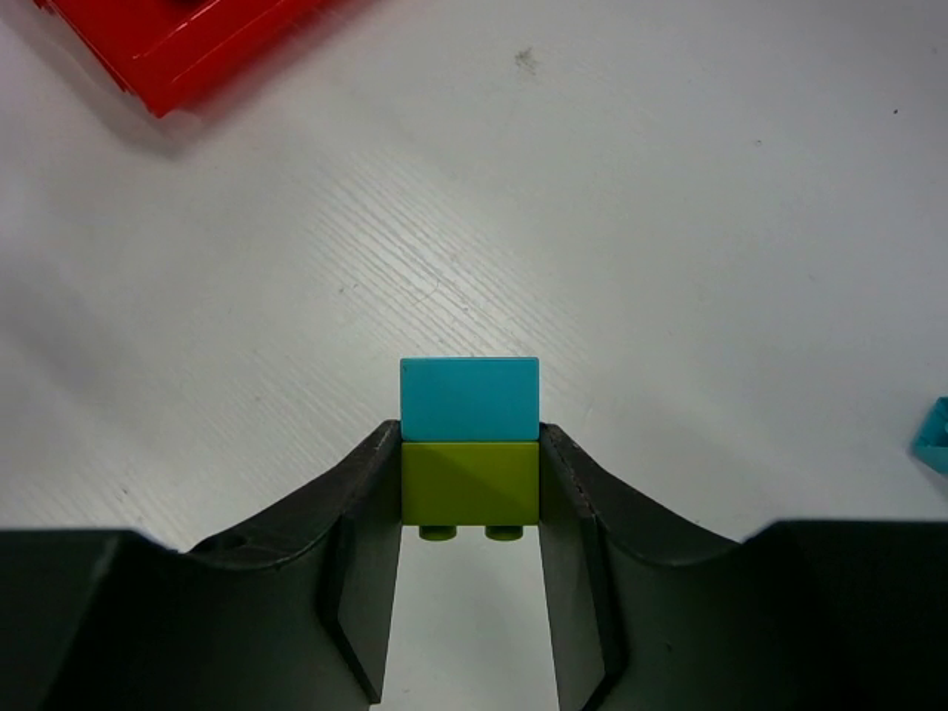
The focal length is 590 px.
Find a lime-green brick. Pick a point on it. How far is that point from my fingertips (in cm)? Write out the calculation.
Where the fingertips would meet: at (469, 435), depth ≈ 14.9 cm
Lime-green brick: at (455, 482), depth ≈ 13.2 cm
Forward = object depth − fingertip depth = 13.2 − 14.9 = -1.7 cm
Right of the fingertips ≈ -0.3 cm
Down from the fingertips ≈ 0.8 cm
Straight-line distance = √(forward² + right² + down²) = √((-1.7)² + (-0.3)² + 0.8²) = 1.9 cm
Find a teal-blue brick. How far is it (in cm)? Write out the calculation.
Position in the image: (455, 399)
Opposite edges: (402, 399), (538, 399)
Apparent size = 538 − 402 = 136 px
True size ≈ 3.1 cm
Distance from the camera = focal length × true size / apparent size = 590 × 3.1 / 136 = 13.4 cm
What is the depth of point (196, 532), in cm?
26.5
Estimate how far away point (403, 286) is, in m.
0.300
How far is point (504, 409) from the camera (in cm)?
13.3
